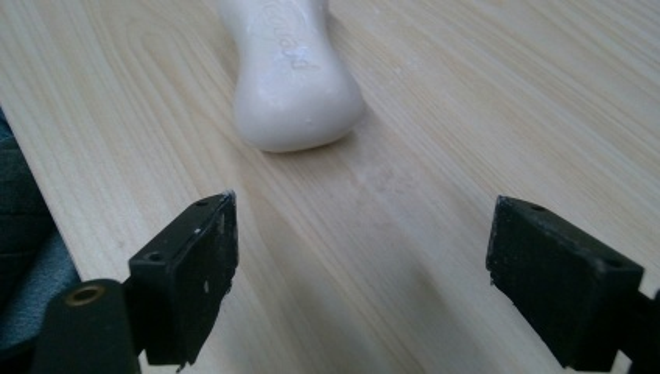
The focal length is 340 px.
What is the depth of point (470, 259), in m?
0.130
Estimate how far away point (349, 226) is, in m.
0.134
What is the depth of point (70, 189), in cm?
13.9
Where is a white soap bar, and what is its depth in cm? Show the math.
Pixel: (299, 103)
Edges: (238, 78), (341, 63)
Apparent size = sqrt((341 - 238)**2 + (78 - 63)**2) = 104 px
True size ~ 4.0 cm
Depth = focal length * true size / apparent size = 340 * 4.0 / 104 = 13.1 cm
